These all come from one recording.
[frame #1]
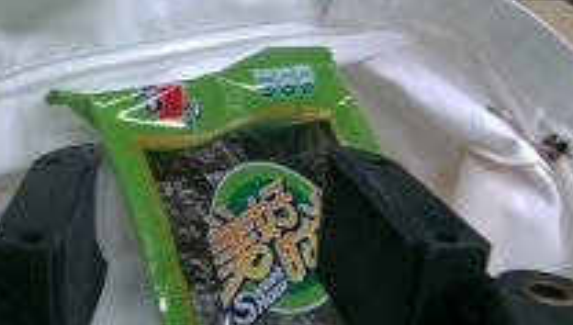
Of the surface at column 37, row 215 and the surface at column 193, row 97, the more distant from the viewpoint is the surface at column 193, row 97.
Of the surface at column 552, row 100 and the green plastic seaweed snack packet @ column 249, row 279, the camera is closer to the green plastic seaweed snack packet @ column 249, row 279.
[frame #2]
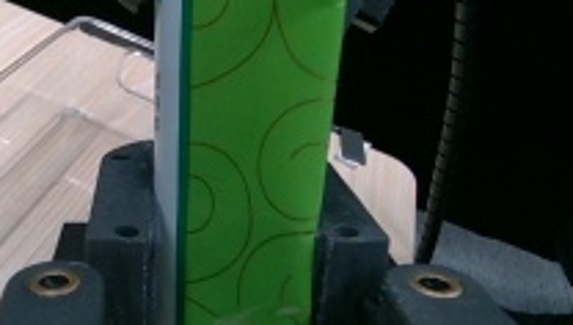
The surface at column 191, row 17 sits 2.9 inches from the camera.
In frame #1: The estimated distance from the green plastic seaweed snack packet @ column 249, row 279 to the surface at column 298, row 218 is 1.2 inches.
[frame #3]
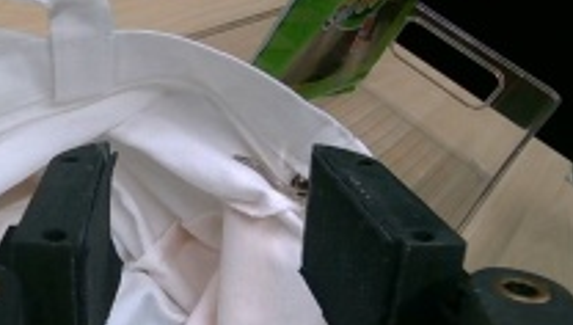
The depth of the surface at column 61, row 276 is 2.9 inches.
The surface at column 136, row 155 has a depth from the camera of 9.8 inches.
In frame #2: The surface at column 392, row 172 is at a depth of 21.2 inches.
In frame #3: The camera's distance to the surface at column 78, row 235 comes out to 3.0 inches.
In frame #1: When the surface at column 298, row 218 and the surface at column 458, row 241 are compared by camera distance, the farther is the surface at column 298, row 218.
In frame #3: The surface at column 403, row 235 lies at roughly 3.3 inches from the camera.
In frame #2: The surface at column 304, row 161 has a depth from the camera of 3.2 inches.
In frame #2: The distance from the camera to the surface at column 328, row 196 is 3.8 inches.
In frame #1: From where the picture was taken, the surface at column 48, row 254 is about 2.9 inches away.
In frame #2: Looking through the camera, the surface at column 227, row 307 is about 3.3 inches away.
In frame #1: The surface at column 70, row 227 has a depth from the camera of 3.2 inches.
